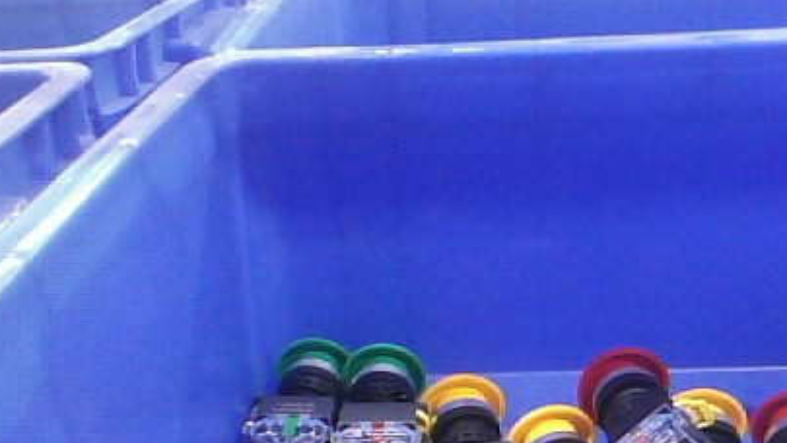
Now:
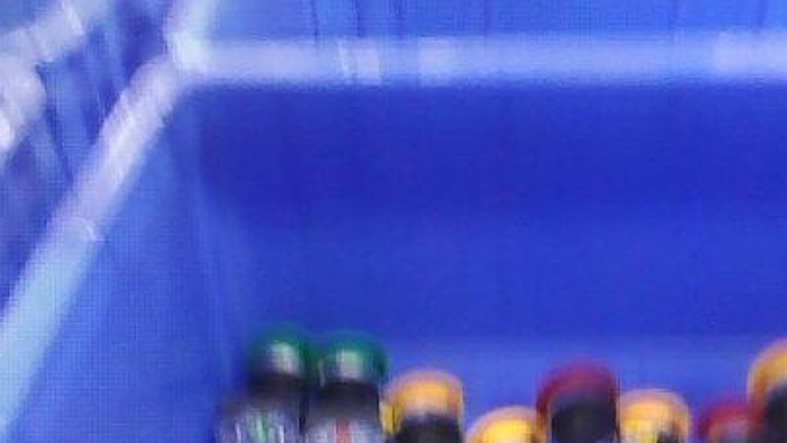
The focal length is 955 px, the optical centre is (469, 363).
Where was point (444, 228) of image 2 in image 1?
[480, 227]
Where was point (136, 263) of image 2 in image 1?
[169, 212]
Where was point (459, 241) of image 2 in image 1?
[496, 242]
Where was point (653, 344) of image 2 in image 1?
[702, 359]
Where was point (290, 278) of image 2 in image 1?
[324, 287]
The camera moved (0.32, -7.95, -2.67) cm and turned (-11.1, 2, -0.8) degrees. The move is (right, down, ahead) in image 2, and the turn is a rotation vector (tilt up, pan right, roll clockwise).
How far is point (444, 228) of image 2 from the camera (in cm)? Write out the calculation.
In image 1: (480, 227)
Lens distortion: small
Without the rotation = (480, 227) rotated by (11.1, -2, 0.8) degrees = (450, 30)
Shift in y = 30 - 228 = -198 px
Pixels from centre = 30 - 363 = -333 px
Depth = (focal length · move down - pixels from centre · move ahead) / shift = (955 · (-7.95) - (-333) · (-2.67)) / (-198) = (-7592.25 - 889.11) / (-198) = -8481.36 / (-198) = 42.8 cm
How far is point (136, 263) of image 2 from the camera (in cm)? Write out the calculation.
In image 1: (169, 212)
Lens distortion: small
Without the rotation = (169, 212) rotated by (11.1, -2, 0.8) degrees = (119, 6)
Shift in y = 6 - 263 = -257 px
Pixels from centre = 6 - 363 = -357 px
Depth = (focal length · move down - pixels from centre · move ahead) / shift = (955 · (-7.95) - (-357) · (-2.67)) / (-257) = (-7592.25 - 953.19) / (-257) = -8545.44 / (-257) = 33.3 cm
